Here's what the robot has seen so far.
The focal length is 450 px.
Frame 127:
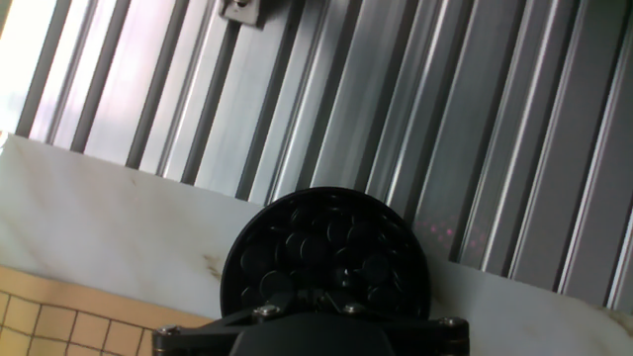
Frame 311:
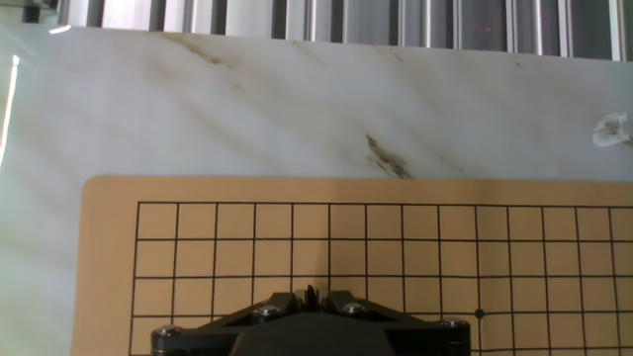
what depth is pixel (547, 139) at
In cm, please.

30.2 centimetres

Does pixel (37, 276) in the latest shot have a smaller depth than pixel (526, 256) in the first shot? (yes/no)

yes

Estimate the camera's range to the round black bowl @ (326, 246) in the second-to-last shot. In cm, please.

28.4 centimetres

